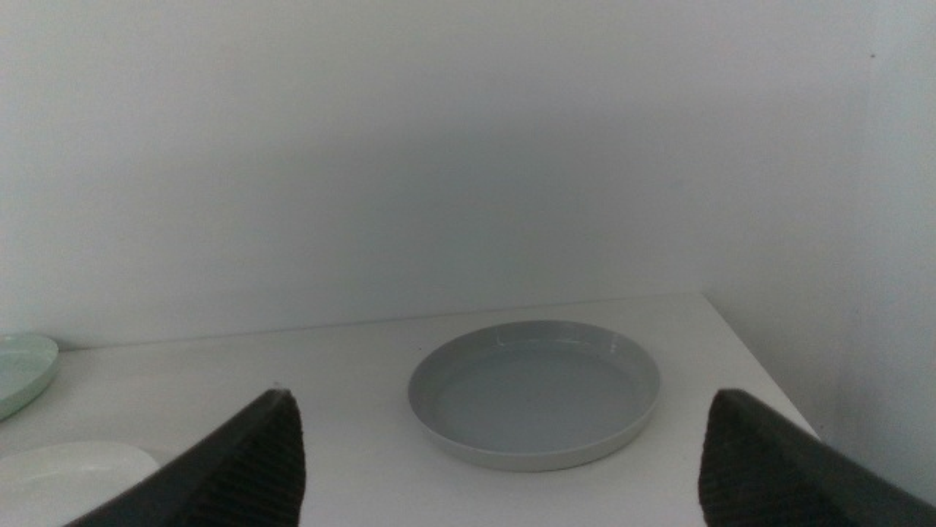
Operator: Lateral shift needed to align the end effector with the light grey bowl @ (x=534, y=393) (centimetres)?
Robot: Right: 4.5 centimetres
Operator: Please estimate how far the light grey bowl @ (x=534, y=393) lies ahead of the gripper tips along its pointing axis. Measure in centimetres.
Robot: 34.2 centimetres
